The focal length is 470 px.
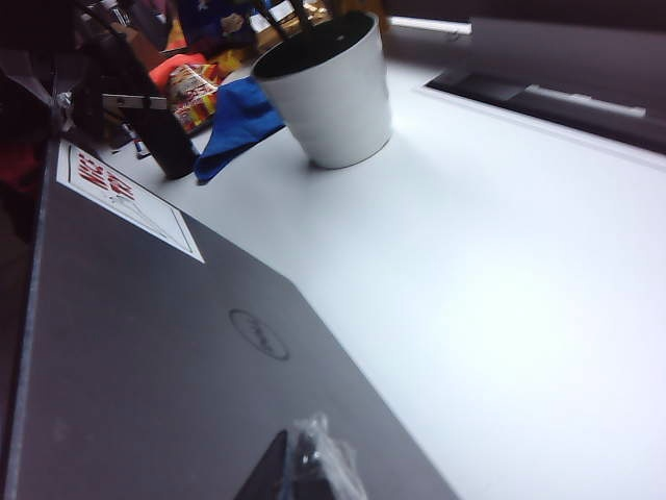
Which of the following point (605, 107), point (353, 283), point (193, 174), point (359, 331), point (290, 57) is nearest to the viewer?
point (359, 331)

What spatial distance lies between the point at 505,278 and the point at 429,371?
0.098m

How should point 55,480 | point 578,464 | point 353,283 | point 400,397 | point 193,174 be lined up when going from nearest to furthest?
point 55,480 < point 578,464 < point 400,397 < point 353,283 < point 193,174

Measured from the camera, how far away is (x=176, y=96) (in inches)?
34.34

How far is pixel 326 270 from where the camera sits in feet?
1.494

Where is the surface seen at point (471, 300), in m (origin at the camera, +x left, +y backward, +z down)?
(-0.102, -0.364, 0.040)

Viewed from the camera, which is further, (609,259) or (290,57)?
(290,57)

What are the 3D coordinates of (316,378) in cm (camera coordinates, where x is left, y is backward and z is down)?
(1.3, -26.8, 7.4)

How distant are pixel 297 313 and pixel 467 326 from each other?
12.9 cm

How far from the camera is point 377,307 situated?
39.5cm

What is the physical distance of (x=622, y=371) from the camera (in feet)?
0.931

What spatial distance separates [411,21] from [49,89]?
73.6 cm

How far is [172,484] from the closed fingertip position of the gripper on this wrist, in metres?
0.046

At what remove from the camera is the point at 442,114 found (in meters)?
0.604

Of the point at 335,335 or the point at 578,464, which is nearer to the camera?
the point at 578,464

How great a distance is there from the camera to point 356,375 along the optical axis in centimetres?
33.3

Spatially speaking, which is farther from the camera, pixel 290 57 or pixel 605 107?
pixel 290 57

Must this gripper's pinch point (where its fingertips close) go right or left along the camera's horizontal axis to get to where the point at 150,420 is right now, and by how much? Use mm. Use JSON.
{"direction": "left", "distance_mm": 44}

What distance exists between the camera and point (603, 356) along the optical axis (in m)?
0.295

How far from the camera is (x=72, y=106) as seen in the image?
29.1 cm

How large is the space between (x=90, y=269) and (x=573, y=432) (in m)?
0.262

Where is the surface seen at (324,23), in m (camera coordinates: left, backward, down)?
(0.018, -0.566, -0.268)

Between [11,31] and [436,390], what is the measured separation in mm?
374

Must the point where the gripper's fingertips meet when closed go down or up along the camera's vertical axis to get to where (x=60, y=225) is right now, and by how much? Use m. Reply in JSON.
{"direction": "up", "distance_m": 0.046}

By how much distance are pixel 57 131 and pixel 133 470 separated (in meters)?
0.245

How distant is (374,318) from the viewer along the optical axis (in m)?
0.388

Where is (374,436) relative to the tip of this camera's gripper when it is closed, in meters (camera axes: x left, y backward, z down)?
(-0.027, -0.153, 0.061)
